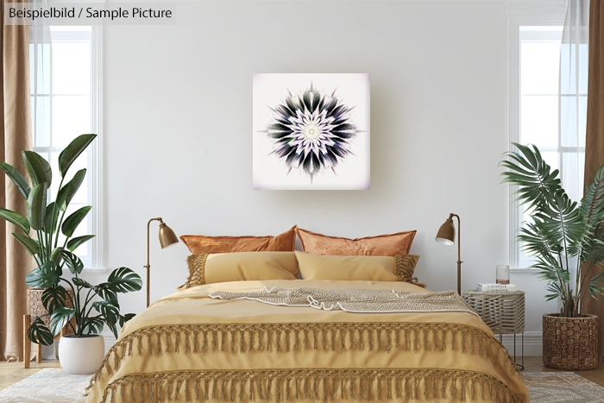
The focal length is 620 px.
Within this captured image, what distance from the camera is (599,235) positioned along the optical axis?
4.75 meters

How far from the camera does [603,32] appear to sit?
5.11 metres

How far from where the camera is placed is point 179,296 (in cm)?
371

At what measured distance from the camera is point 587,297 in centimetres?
511

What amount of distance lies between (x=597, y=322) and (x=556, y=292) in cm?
44

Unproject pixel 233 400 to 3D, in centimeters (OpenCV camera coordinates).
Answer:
(-32, 94, 291)

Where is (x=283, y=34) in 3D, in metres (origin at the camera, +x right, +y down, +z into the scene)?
(-0.16, -1.42, 5.25)

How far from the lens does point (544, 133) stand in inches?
210

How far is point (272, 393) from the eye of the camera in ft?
9.55

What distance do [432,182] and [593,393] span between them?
203 centimetres

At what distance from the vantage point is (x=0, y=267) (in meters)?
5.08

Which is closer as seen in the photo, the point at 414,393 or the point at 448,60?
the point at 414,393

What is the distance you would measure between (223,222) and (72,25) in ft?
6.91

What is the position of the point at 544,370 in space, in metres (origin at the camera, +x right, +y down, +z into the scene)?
(1.84, 1.29, 4.70)

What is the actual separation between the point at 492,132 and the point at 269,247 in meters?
2.12

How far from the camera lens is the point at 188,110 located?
17.2 ft

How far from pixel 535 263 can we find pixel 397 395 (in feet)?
9.36

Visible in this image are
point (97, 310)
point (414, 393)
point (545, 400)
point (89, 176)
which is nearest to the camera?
point (414, 393)

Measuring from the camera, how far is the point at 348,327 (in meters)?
3.04

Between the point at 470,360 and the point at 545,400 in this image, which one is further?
the point at 545,400

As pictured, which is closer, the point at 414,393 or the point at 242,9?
the point at 414,393

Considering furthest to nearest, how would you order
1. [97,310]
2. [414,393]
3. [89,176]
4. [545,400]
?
1. [89,176]
2. [97,310]
3. [545,400]
4. [414,393]

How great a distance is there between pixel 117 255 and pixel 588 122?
13.3 feet
